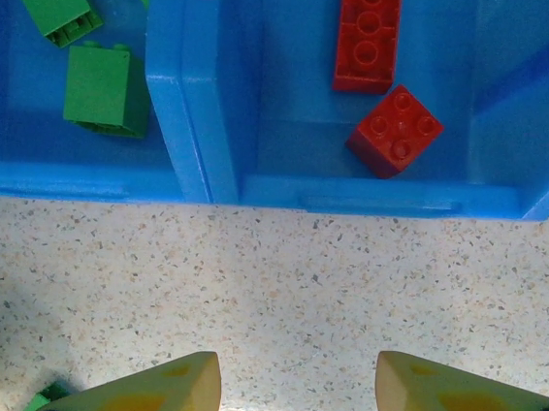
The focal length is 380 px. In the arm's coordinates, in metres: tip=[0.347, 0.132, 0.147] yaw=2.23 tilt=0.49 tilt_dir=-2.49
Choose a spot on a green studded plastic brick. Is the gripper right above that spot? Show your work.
Green studded plastic brick: pixel (63, 16)
Where the gripper would land: (296, 294)
Offset right in the picture ~ -0.127 m
Offset up in the picture ~ 0.159 m
Picture right, in the arm's axes = (cos(yaw), sin(yaw)) = (cos(2.23), sin(2.23)) = (-0.612, 0.790)
Picture up, in the arm's axes = (-sin(yaw), cos(yaw)) = (-0.790, -0.612)
Move = offset right * picture right + offset up * picture up = -0.127 * (-0.612, 0.790) + 0.159 * (-0.790, -0.612) = (-0.048, -0.198) m
New position = tip + move = (0.347, 0.132) + (-0.048, -0.198) = (0.299, -0.066) m
Distance to move = sqrt((-0.048)**2 + (-0.198)**2) = 0.204 m
Lined up (within 0.02 m)? 0.204 >= 0.02, so no
